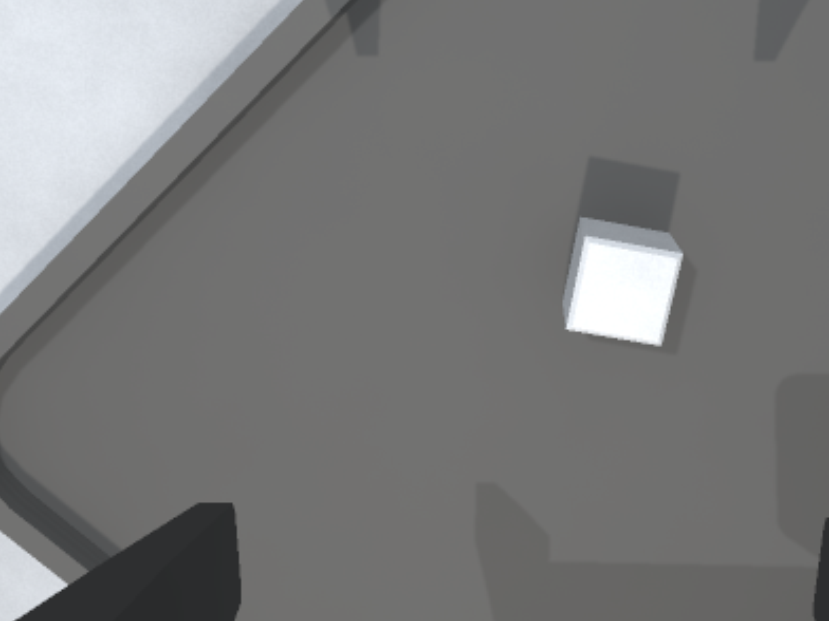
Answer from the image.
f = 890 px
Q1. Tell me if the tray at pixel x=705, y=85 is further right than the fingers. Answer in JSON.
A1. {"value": true}

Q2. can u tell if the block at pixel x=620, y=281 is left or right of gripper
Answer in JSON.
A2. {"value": "right"}

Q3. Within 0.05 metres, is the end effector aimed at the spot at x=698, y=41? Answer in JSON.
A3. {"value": false}

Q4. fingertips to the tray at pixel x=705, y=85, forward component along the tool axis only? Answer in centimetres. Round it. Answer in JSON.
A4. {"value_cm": 11}

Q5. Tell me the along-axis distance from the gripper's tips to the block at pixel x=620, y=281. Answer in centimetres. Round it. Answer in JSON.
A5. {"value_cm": 9}

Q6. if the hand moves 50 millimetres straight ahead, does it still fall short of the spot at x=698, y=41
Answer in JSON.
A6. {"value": true}

